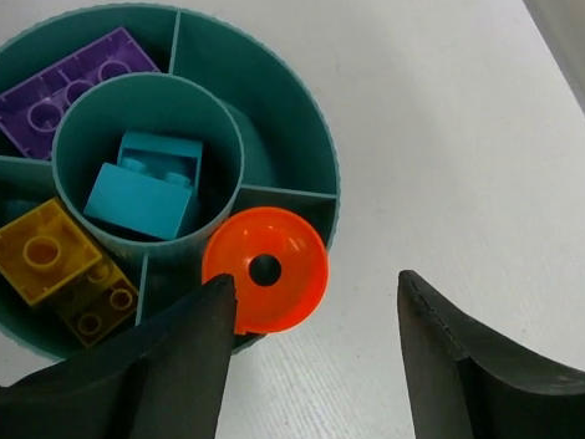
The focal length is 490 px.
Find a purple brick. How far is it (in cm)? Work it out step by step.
Location: (28, 111)
Edge pixels: (8, 137), (131, 38)
Size in pixels = sqrt((131 - 8)**2 + (137 - 38)**2) = 158 px
Real size ~ 6.3 cm
Depth = focal length * real size / size in pixels = 490 * 6.3 / 158 = 19.5 cm
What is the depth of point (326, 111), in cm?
32.2
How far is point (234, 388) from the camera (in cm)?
27.2
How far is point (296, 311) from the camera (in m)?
0.178
